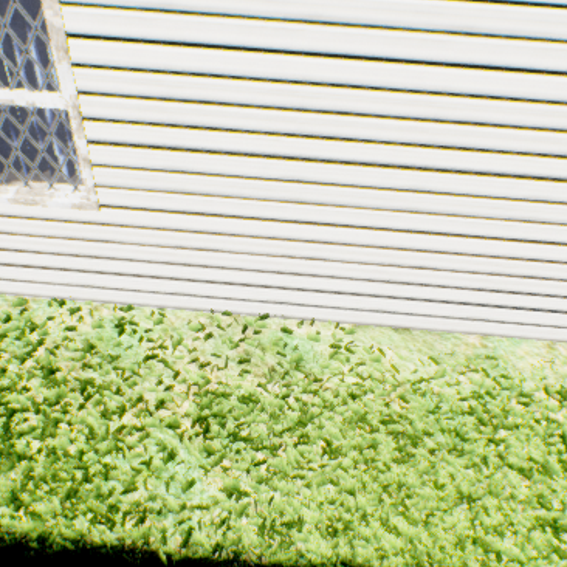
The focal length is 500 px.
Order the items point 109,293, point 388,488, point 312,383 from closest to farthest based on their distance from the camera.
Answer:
point 388,488, point 312,383, point 109,293

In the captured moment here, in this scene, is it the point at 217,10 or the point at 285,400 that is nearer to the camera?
the point at 217,10

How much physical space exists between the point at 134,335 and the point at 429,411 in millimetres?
2421

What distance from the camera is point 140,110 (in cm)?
327

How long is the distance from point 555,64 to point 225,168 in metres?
2.10

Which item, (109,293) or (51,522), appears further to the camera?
(109,293)

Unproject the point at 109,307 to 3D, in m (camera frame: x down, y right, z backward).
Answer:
(0.22, -1.55, -4.31)

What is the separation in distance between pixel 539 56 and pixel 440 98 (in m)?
0.56

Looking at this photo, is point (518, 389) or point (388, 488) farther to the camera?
point (518, 389)

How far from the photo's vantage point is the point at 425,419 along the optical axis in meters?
3.65

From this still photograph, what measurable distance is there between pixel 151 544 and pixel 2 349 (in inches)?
82.1

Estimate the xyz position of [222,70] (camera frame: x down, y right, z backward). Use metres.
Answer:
(-1.30, -0.38, -3.10)

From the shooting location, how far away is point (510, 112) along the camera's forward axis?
3.22 metres

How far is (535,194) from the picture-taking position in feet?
11.7

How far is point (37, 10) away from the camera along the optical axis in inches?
128

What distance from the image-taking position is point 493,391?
13.0 ft

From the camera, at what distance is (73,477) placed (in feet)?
9.61

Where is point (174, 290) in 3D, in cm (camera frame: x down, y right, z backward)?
(7, -95, -425)

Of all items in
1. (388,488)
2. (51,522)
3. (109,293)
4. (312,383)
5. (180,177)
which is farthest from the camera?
(109,293)

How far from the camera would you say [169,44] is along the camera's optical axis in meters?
3.01

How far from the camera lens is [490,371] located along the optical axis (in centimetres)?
414

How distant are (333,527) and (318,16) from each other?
296cm

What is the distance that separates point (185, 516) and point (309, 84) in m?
2.72
